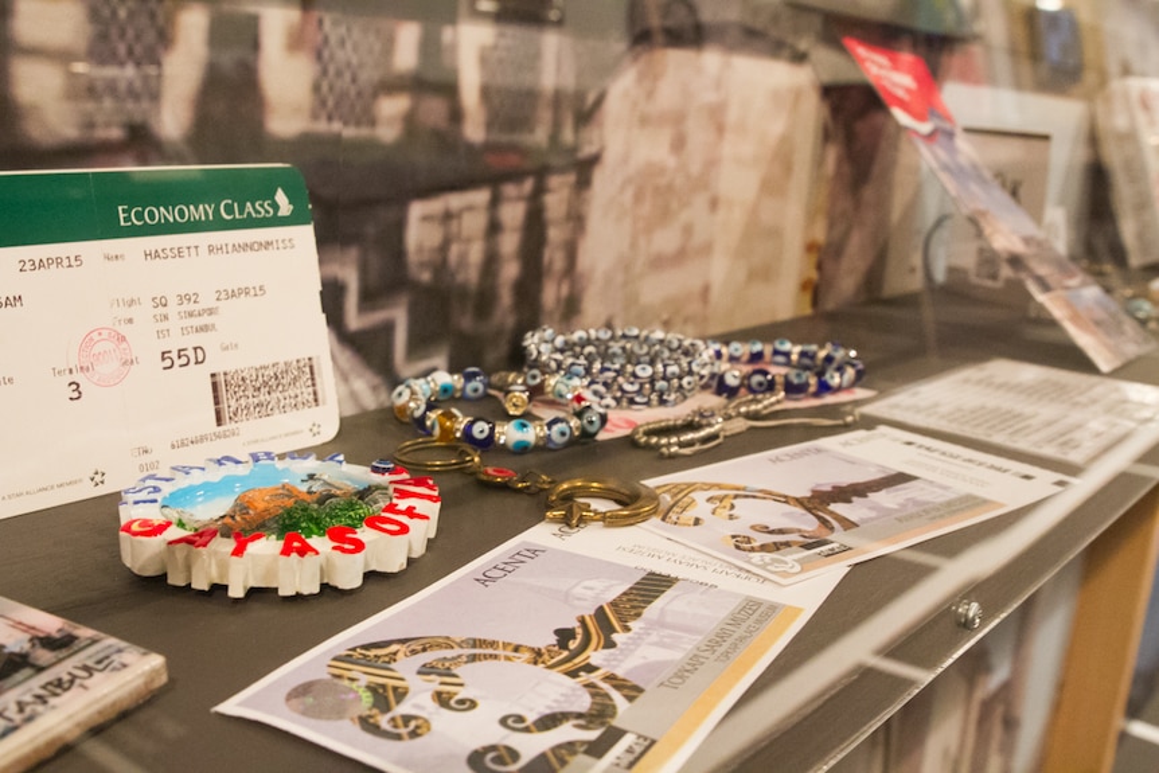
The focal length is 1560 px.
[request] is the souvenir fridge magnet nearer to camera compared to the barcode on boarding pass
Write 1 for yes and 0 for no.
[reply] 1
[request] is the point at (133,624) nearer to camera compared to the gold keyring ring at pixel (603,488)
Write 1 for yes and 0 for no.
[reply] 1
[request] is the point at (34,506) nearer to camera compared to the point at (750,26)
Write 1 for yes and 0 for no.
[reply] 1
